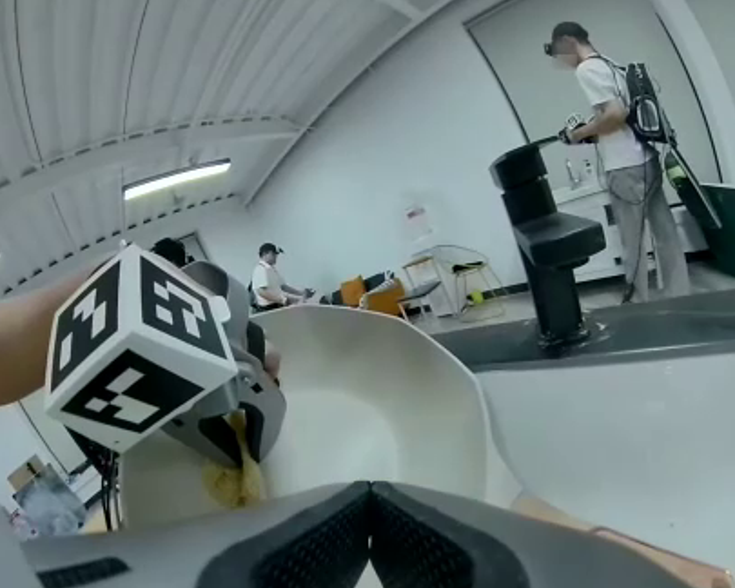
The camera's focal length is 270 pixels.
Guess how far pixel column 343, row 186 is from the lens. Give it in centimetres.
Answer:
About 342.1 cm from the camera.
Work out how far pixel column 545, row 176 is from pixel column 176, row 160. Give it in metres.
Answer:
It's about 3.661 m.
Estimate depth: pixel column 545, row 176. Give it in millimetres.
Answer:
214 mm, roughly.
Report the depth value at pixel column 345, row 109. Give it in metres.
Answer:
It's 3.054 m away.
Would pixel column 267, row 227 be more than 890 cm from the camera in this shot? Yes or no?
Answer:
no
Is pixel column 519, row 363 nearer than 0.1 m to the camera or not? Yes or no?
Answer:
no
